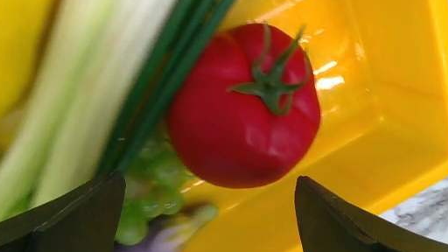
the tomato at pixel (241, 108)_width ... 7.1 centimetres
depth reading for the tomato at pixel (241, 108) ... 14.6 centimetres
